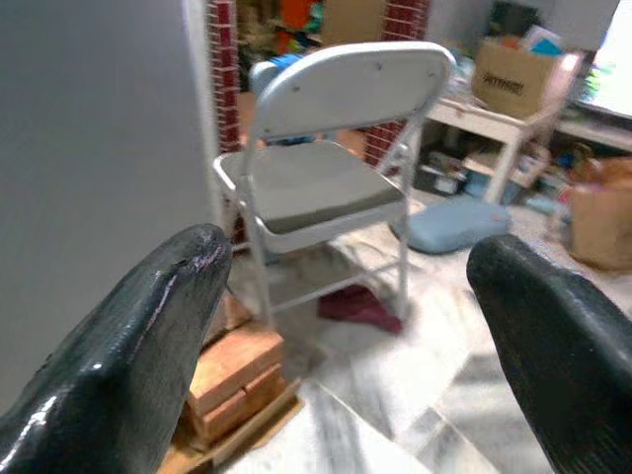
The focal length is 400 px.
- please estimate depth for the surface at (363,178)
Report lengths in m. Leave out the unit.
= 0.978
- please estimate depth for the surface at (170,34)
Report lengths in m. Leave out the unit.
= 0.455
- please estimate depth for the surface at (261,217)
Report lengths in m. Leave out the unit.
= 0.810
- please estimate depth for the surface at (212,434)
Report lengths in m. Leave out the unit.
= 0.775
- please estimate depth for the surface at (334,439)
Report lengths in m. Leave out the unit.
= 0.859
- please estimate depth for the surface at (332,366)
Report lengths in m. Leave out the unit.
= 0.998
